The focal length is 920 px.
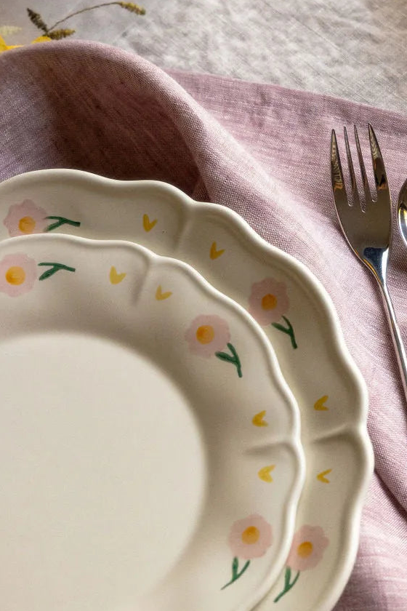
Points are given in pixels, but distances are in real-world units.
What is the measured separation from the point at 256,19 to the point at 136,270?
11.4 inches

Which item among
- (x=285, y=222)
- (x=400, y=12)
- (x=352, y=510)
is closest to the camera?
(x=352, y=510)

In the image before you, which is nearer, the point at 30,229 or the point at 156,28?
the point at 30,229

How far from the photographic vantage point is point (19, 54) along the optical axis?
61 centimetres

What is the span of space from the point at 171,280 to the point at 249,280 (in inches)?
1.7

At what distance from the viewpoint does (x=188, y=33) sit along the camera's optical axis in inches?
27.8

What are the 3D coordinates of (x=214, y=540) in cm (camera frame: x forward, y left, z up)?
(47, -1, -12)

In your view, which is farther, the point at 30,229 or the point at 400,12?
the point at 400,12

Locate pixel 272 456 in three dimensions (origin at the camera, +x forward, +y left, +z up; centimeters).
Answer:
(47, -4, -8)

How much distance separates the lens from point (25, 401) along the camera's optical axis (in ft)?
1.68

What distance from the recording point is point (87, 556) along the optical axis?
18.7 inches

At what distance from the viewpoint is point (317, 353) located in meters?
0.49

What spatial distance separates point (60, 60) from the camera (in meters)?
0.60

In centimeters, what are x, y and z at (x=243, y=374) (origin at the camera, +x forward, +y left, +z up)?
(49, -2, -4)

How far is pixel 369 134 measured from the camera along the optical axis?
25.2 inches

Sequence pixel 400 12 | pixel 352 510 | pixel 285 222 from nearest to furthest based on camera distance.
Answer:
pixel 352 510
pixel 285 222
pixel 400 12

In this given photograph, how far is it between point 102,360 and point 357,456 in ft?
0.50

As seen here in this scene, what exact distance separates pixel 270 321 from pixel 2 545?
0.18 metres

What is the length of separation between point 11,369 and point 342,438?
19 centimetres

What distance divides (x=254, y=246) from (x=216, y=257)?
0.02m

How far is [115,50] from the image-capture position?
1.96 ft

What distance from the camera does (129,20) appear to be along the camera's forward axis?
28.2 inches
